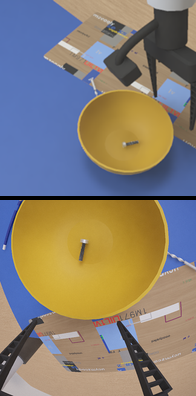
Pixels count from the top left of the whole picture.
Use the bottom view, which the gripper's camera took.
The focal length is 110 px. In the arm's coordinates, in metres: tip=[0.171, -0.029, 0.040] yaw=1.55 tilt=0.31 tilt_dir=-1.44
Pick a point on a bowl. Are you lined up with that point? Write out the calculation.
Bowl: pixel (107, 258)
Spot straight below the gripper: (87, 304)
Gap right in the image ≈ 0.028 m
Gap up in the image ≈ 0.075 m
Image right, in the arm's axes = (cos(yaw), sin(yaw)) = (cos(1.55), sin(1.55)) = (0.021, 1.000)
Image up, in the arm's axes = (-sin(yaw), cos(yaw)) = (-1.000, 0.021)
Move = gap right × image right + gap up × image up = 0.028 × (0.021, 1.000) + 0.075 × (-1.000, 0.021) = (-0.074, 0.030) m
Target = tip + move = (0.171, -0.029) + (-0.074, 0.030) = (0.097, 0.001) m
Length of the move = √((-0.074)² + 0.030²) = 0.080 m
Lined up (within 0.02 m)? 0.080 ≥ 0.02, so no
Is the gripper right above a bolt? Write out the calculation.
Bolt: pixel (82, 248)
Spot straight below the gripper: (87, 304)
Gap right in the image ≈ -0.004 m
Gap up in the image ≈ 0.087 m
Image right, in the arm's axes = (cos(yaw), sin(yaw)) = (cos(1.55), sin(1.55)) = (0.021, 1.000)
Image up, in the arm's axes = (-sin(yaw), cos(yaw)) = (-1.000, 0.021)
Move = gap right × image right + gap up × image up = -0.004 × (0.021, 1.000) + 0.087 × (-1.000, 0.021) = (-0.087, -0.002) m
Target = tip + move = (0.171, -0.029) + (-0.087, -0.002) = (0.084, -0.031) m
Length of the move = √((-0.087)² + (-0.002)²) = 0.087 m
Lined up (within 0.02 m)? 0.087 ≥ 0.02, so no
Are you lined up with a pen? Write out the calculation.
Pen: pixel (11, 224)
Spot straight below the gripper: (87, 304)
Gap right in the image ≈ -0.162 m
Gap up in the image ≈ 0.159 m
Image right, in the arm's axes = (cos(yaw), sin(yaw)) = (cos(1.55), sin(1.55)) = (0.021, 1.000)
Image up, in the arm's axes = (-sin(yaw), cos(yaw)) = (-1.000, 0.021)
Move = gap right × image right + gap up × image up = -0.162 × (0.021, 1.000) + 0.159 × (-1.000, 0.021) = (-0.162, -0.159) m
Target = tip + move = (0.171, -0.029) + (-0.162, -0.159) = (0.009, -0.188) m
Length of the move = √((-0.162)² + (-0.159)²) = 0.227 m
Lined up (within 0.02 m)? 0.227 ≥ 0.02, so no
